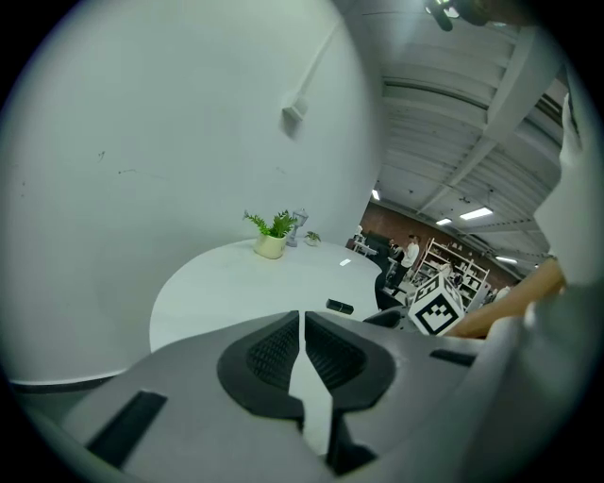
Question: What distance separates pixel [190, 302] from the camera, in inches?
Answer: 8.3 in, roughly.

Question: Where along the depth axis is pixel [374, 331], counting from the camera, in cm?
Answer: Maybe 7.0 cm.

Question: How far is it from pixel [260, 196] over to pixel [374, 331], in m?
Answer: The distance is about 0.584 m.

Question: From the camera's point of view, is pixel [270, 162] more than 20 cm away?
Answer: Yep.

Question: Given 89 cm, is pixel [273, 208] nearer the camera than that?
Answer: Yep.

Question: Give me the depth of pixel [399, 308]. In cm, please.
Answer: Close to 25.3 cm.

